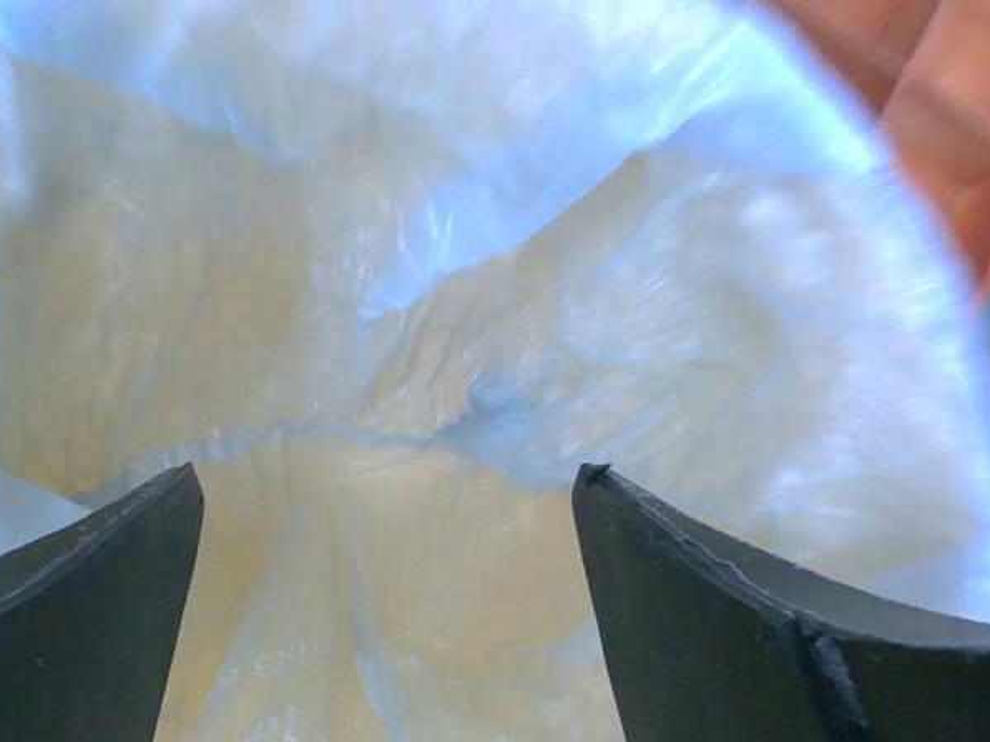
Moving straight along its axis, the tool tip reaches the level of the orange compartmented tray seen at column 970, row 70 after 308 millimeters.
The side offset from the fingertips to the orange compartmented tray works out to 320 millimeters to the right.
